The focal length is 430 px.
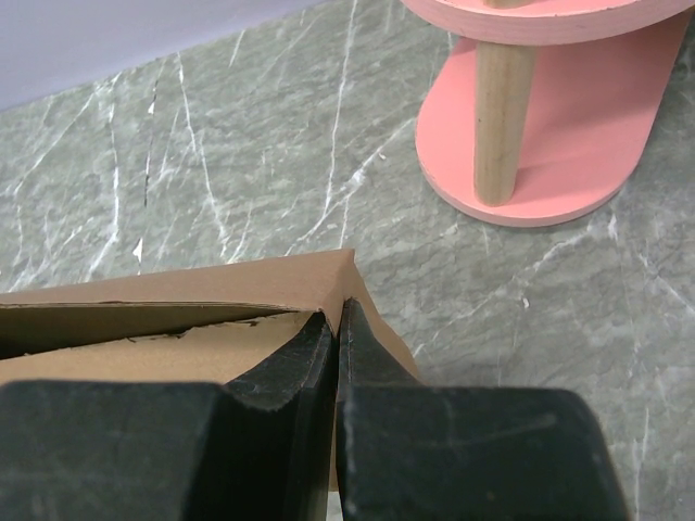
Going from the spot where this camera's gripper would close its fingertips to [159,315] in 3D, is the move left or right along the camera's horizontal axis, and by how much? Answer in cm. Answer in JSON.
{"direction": "left", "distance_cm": 7.1}

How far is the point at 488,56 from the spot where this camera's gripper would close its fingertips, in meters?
0.150

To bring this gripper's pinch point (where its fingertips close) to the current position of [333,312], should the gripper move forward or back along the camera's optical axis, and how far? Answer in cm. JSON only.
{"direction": "back", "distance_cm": 2.2}

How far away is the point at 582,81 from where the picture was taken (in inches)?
13.91

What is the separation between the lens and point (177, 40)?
55.4cm

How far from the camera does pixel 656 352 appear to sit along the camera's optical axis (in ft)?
0.942

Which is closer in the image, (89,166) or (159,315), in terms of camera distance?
(159,315)

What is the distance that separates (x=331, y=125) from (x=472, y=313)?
0.239m

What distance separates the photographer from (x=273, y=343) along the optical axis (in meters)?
0.146

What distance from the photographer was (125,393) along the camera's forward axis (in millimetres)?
34

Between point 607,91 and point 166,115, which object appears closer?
point 607,91

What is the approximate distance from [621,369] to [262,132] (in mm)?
389

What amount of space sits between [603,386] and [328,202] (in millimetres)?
263

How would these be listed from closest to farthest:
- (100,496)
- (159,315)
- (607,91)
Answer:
1. (100,496)
2. (159,315)
3. (607,91)

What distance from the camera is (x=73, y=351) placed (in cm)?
17.2

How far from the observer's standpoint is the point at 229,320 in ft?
0.525

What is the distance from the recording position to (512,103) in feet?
0.756

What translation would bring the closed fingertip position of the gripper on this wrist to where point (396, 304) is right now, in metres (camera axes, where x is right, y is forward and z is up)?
(0.039, 0.194, -0.019)

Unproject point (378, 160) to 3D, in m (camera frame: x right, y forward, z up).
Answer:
(0.022, 0.406, 0.093)

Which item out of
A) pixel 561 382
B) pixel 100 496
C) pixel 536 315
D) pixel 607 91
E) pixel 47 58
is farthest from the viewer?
pixel 47 58

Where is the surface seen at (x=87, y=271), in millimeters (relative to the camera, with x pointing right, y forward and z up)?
(-275, 435, -14)

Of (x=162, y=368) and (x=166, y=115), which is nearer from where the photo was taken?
(x=162, y=368)

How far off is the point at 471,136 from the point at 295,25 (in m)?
0.296

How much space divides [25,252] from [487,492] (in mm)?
577

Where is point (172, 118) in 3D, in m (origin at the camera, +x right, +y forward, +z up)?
(-0.216, 0.500, 0.164)

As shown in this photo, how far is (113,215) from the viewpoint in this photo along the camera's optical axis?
45.8cm

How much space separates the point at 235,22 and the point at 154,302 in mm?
505
